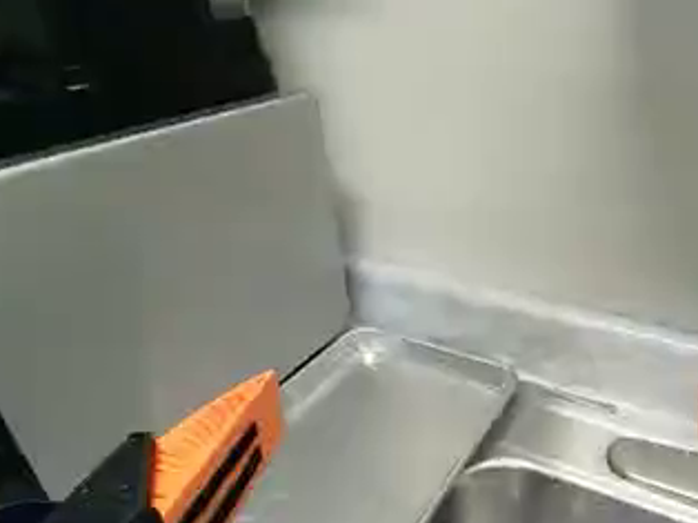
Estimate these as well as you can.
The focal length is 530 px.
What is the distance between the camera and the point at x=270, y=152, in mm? Maybe 543 mm.
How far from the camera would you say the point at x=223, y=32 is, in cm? That's 51.8 cm.
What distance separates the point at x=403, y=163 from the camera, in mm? It's about 625 mm away.
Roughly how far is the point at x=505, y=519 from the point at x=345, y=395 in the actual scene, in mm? I'd say 224 mm.
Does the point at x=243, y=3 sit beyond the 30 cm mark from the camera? Yes.
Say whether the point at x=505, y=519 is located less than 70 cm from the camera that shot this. Yes.
